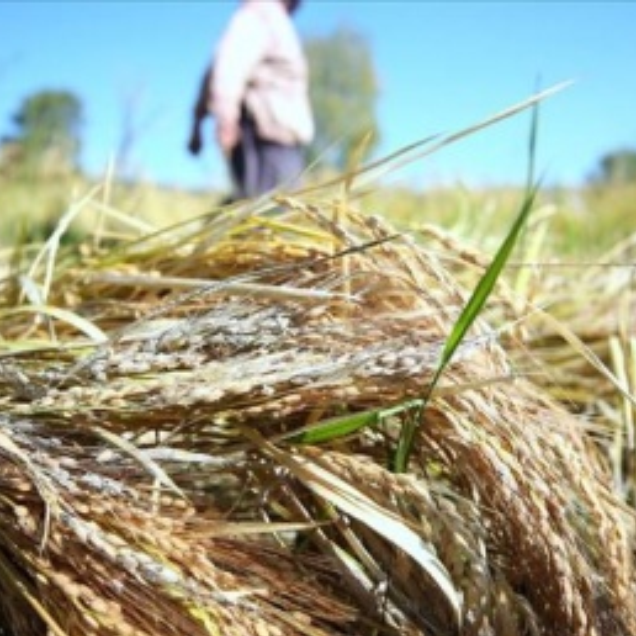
[request] Along the viewing direction, how far away is the dark trousers located at <262, 163>? Use m.
[reply] 4.43
[request] width of the dark trousers located at <262, 163>? Use m.
[reply] 0.37
